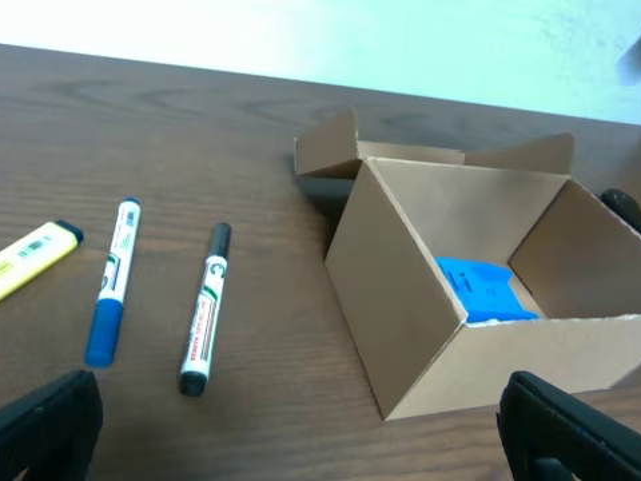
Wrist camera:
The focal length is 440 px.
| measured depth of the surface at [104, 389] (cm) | 22.8 |
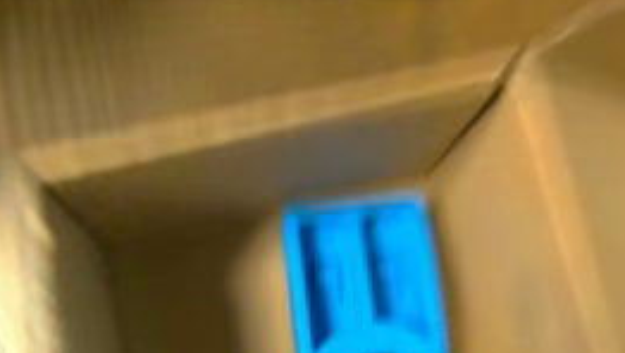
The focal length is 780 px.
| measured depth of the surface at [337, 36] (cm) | 33.1 |
